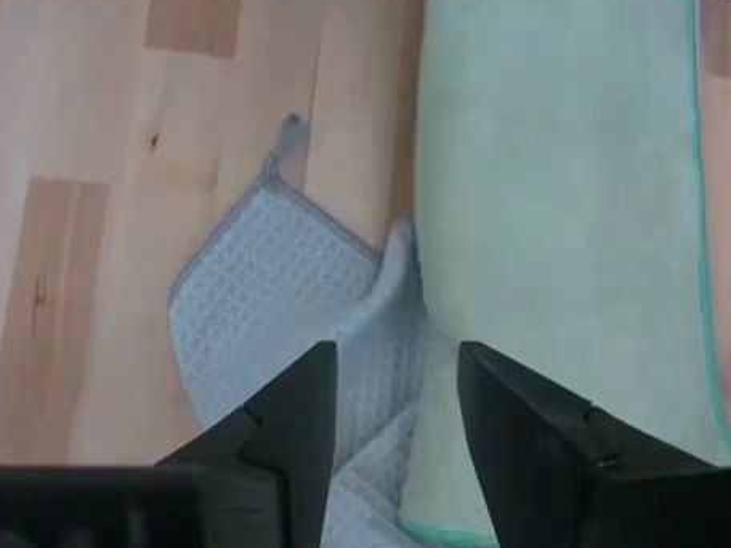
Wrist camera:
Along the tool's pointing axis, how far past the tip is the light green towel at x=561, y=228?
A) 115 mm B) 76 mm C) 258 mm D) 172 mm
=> D
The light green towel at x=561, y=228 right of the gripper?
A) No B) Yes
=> B
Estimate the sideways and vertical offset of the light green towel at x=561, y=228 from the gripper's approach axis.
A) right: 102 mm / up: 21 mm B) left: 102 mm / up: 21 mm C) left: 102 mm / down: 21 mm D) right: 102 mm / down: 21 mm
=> D
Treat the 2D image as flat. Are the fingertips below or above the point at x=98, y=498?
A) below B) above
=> B
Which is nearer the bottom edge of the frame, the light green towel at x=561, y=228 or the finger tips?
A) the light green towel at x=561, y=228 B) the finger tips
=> B
